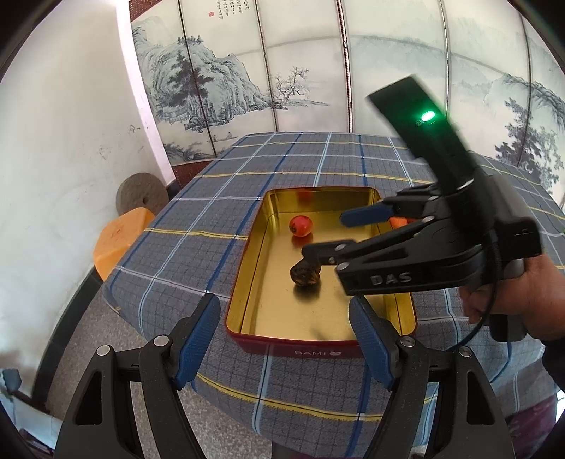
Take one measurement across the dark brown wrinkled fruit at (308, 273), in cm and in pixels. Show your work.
Real size ≈ 3.4 cm
Endpoints: (290, 270), (319, 275)
Size in the image = √((319 − 290)² + (275 − 270)²) = 29 px
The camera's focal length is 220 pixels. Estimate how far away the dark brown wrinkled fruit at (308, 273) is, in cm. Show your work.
Distance from the camera = focal length × real size ÷ size in the image = 220 × 3.4 ÷ 29 = 25.8 cm
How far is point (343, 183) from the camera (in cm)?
42.0
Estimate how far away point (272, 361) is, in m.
0.201
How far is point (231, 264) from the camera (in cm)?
30.2
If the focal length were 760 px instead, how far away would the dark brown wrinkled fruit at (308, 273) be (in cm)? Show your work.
Distance from the camera = focal length × real size ÷ size in the image = 760 × 3.4 ÷ 29 = 89.1 cm
